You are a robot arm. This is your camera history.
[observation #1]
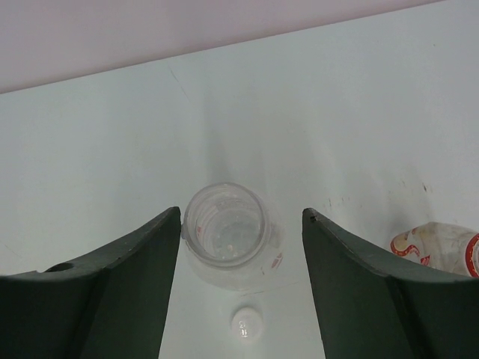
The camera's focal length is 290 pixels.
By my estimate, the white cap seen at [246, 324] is 11.6 inches from the camera.
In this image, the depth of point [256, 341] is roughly 11.4 inches.
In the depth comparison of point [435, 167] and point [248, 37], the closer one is point [435, 167].
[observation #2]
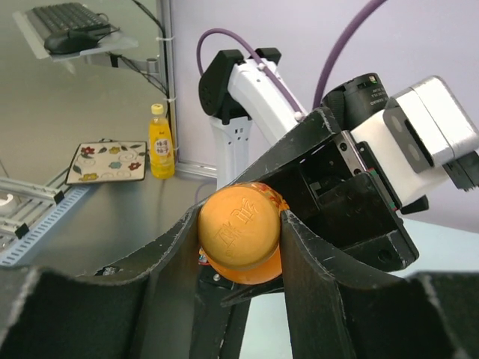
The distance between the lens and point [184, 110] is 32.8 inches.
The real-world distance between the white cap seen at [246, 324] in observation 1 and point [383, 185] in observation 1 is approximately 8.2 inches.
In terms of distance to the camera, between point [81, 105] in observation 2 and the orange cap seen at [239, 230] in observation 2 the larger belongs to point [81, 105] in observation 2.
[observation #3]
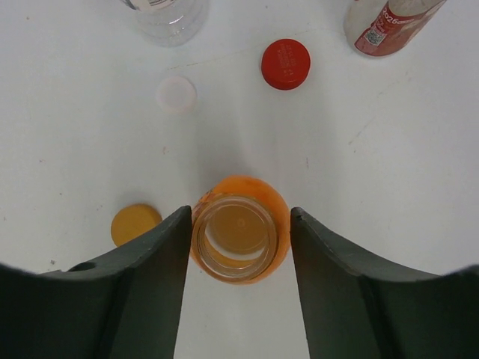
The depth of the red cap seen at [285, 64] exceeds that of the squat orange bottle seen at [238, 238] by 3.6 inches.
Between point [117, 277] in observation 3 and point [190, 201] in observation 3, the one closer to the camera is point [117, 277] in observation 3.
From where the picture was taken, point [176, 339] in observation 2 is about 3.6 inches away.
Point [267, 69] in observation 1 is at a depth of 14.7 inches.
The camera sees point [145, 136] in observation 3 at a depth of 9.7 inches.
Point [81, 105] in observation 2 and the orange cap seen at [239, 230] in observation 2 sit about 44.1 inches from each other.
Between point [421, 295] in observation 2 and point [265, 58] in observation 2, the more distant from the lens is point [265, 58] in observation 2.
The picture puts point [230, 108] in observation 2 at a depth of 18.3 inches.
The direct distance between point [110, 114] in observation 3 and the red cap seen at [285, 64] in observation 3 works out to 6.1 inches.
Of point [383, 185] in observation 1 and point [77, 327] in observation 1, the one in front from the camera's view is point [77, 327] in observation 1.
